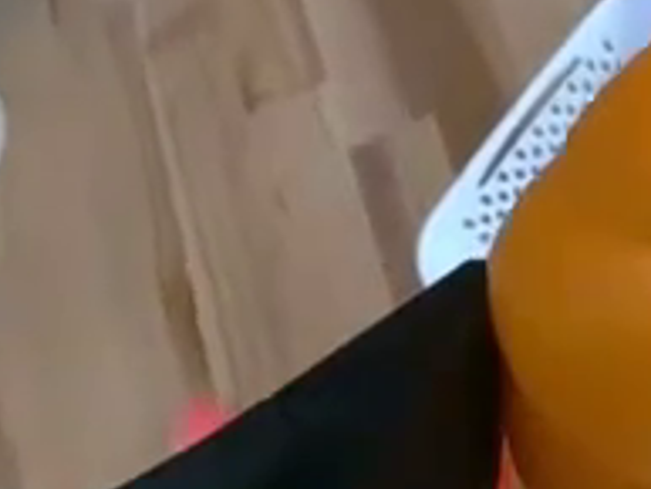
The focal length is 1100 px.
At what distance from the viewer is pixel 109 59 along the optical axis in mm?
598

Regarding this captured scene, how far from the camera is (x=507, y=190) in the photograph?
428mm

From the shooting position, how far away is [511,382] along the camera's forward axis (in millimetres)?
94

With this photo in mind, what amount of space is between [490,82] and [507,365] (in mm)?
423

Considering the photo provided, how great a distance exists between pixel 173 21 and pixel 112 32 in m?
0.034

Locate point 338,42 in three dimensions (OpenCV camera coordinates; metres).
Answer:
(0.007, -0.098, 0.545)

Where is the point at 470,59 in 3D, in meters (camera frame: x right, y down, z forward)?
(0.067, -0.086, 0.512)

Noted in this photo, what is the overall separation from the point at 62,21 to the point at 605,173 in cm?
56.6

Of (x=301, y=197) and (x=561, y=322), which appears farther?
(x=301, y=197)

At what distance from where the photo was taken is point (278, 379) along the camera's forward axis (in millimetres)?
510

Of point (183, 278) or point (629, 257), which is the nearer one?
point (629, 257)

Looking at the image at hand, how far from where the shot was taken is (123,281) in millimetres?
557

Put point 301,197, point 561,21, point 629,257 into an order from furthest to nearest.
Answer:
point 301,197 → point 561,21 → point 629,257

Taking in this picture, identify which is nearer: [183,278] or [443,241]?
[443,241]

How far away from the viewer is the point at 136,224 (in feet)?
1.848

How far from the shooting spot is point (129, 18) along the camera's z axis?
601 millimetres

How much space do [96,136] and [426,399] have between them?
0.526 metres

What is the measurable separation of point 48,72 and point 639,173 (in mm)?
560

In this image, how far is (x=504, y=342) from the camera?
9.4 centimetres

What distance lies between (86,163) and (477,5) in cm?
20.7

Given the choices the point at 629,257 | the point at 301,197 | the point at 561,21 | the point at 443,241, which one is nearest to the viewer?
the point at 629,257

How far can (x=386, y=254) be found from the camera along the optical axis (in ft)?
1.652

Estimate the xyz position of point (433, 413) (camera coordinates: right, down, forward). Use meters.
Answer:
(0.008, 0.012, 0.080)
